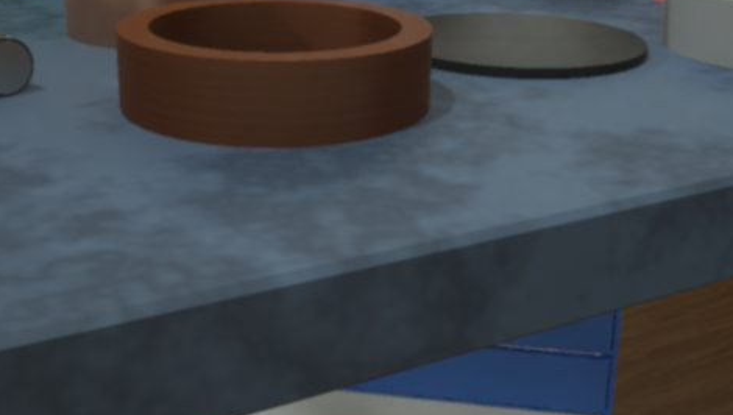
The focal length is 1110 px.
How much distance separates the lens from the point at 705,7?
39.8cm

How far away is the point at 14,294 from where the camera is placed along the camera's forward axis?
0.21 metres

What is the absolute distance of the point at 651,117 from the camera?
333 millimetres

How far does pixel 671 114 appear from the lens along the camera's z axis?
1.104 ft

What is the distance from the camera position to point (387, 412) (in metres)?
1.61

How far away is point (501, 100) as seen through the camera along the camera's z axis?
1.142ft

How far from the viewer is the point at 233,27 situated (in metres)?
0.37
